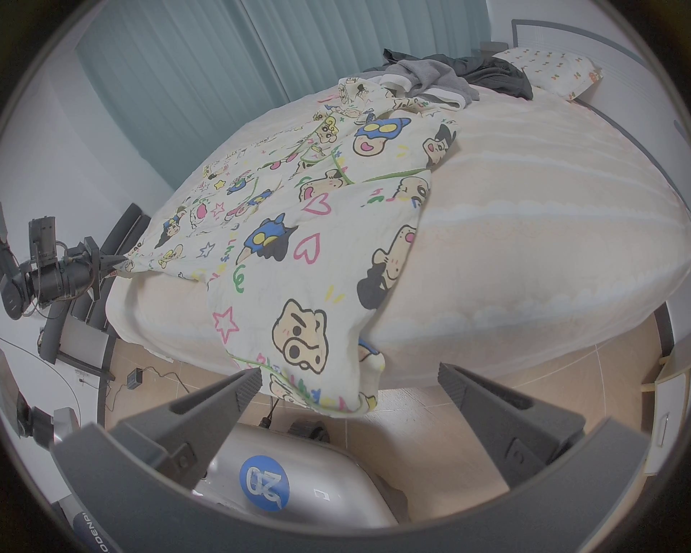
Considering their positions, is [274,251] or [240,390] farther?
[274,251]

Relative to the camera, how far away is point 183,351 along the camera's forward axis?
176mm

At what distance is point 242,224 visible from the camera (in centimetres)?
17.7

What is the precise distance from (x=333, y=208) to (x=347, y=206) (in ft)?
0.038

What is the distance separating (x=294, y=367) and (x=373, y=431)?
46.3 cm

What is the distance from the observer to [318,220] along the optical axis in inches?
5.09

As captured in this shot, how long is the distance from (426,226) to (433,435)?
513mm

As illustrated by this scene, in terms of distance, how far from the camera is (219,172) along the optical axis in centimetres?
38.0

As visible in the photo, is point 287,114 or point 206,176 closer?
point 206,176

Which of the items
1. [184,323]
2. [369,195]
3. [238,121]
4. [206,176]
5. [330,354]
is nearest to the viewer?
[330,354]

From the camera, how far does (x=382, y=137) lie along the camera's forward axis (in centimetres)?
14.0

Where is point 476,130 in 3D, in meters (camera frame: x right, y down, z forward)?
(0.176, -0.196, 0.174)

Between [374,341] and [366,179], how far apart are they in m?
0.117

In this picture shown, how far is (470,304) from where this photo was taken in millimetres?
97

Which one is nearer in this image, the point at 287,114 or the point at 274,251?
the point at 274,251

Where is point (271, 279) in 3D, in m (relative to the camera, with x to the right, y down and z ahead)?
(-0.051, 0.002, 0.125)

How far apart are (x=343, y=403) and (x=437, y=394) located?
0.452 m

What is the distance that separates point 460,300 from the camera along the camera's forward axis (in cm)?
9.8

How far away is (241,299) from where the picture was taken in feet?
0.418

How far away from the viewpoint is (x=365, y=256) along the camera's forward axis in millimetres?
106

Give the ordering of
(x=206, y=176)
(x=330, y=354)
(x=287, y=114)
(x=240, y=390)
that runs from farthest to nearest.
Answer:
(x=287, y=114) > (x=206, y=176) > (x=330, y=354) > (x=240, y=390)

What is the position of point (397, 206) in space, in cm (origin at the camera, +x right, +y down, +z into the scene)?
(3.3, -4.5, 11.2)

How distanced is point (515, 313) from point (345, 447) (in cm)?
53.5
